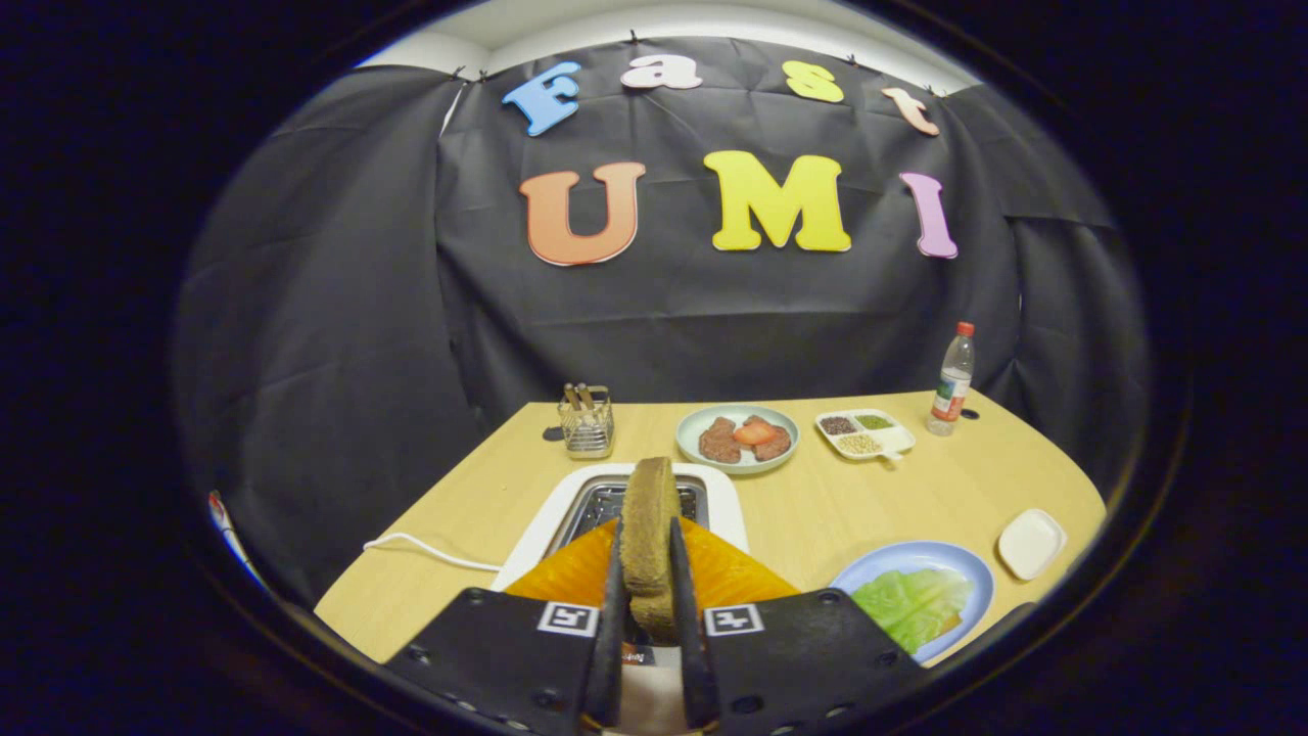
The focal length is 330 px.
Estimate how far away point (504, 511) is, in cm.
37.9
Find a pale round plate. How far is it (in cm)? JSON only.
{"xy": [738, 412], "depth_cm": 61.7}
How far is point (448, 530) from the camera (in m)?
0.320
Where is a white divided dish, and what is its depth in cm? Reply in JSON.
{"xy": [896, 441], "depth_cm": 44.7}
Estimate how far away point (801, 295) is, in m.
0.738
